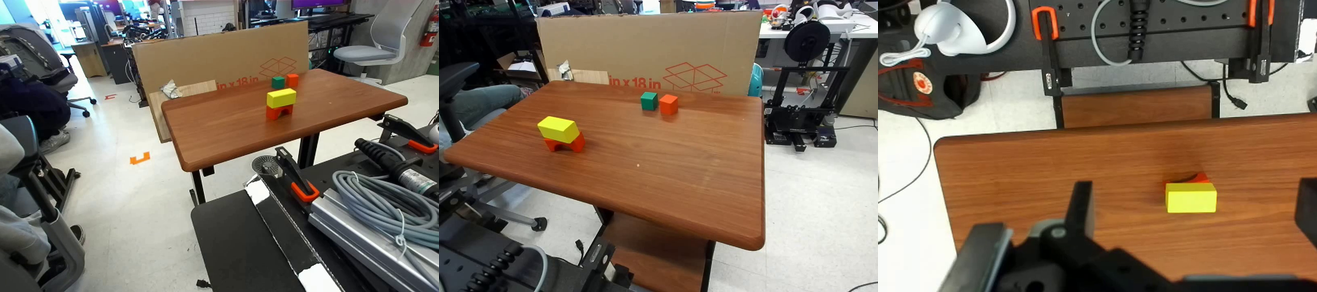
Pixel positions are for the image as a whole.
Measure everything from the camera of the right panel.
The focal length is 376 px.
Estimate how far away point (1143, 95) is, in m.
1.173
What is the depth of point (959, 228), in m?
0.541
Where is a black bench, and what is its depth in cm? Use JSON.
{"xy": [1089, 52], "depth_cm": 50.2}
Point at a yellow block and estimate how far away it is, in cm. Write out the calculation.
Location: (1191, 198)
Opposite edges: (1165, 198), (1216, 198)
Span in pixels = 1216 - 1165 = 51 px
Physical span: about 6.2 cm
Distance from the camera = focal length * physical span / span in pixels = 376 * 6.2 / 51 = 45.7 cm
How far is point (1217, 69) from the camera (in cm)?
124.9
